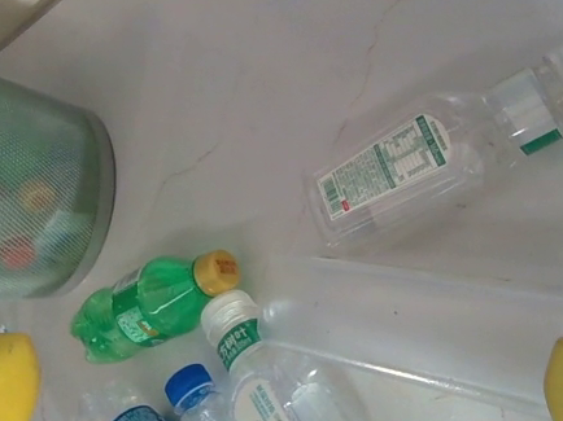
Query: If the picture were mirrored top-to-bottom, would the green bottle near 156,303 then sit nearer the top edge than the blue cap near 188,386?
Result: no
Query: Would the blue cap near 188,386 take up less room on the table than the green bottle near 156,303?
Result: yes
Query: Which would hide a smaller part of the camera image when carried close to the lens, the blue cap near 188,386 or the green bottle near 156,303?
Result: the blue cap
